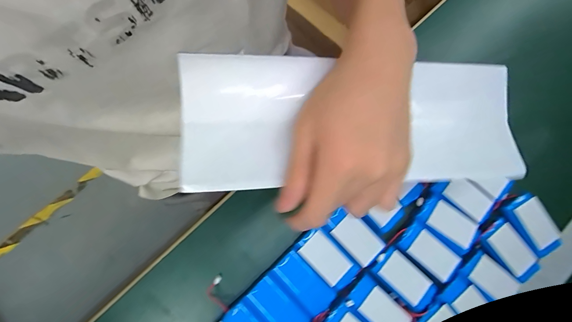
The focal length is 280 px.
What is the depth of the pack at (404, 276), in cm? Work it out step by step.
Edges: (380, 255), (429, 304)
Actual size ≈ 7.3 cm
Size in the image = √((429 − 380)² + (304 − 255)²) = 69 px
Distance = focal length × actual size / size in the image = 280 × 7.3 / 69 = 29.6 cm
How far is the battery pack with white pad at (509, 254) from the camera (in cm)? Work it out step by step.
Edges: (487, 227), (534, 274)
Actual size ≈ 7.1 cm
Size in the image = √((534 − 487)² + (274 − 227)²) = 66 px
Distance = focal length × actual size / size in the image = 280 × 7.1 / 66 = 30.1 cm
